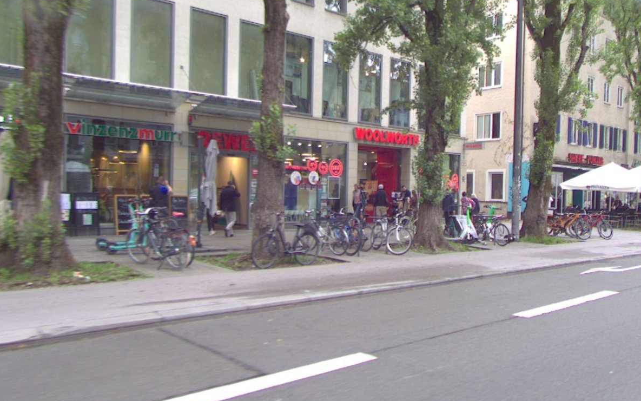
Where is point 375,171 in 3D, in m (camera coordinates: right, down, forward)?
(3.03, -1.53, 29.65)

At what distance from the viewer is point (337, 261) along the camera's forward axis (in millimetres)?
12382

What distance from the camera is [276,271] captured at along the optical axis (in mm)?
10239

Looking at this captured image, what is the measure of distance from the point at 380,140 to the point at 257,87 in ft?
39.5

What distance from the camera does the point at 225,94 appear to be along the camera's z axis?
739 inches

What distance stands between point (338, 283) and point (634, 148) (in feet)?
128

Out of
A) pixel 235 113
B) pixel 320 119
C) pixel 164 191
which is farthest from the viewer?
pixel 320 119

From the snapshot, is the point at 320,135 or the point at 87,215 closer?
the point at 87,215

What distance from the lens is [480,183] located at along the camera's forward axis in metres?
33.9

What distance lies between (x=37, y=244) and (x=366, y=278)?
221 inches

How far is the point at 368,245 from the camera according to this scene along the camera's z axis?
14223 mm

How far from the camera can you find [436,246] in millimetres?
15054

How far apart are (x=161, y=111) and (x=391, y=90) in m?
12.0

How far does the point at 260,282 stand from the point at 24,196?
4.11 m

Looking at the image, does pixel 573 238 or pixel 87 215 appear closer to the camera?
pixel 87 215

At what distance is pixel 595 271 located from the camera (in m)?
11.5

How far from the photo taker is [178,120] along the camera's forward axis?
1767cm

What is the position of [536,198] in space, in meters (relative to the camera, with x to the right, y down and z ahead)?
(7.81, -0.07, 19.20)

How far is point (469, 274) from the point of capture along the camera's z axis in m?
10.8

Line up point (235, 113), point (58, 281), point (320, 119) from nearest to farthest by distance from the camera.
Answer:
point (58, 281)
point (235, 113)
point (320, 119)

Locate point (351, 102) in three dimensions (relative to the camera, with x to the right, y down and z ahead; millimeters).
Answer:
(1306, -3976, 22435)

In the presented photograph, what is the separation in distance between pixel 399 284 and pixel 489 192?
2580cm

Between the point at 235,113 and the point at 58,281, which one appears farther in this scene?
the point at 235,113
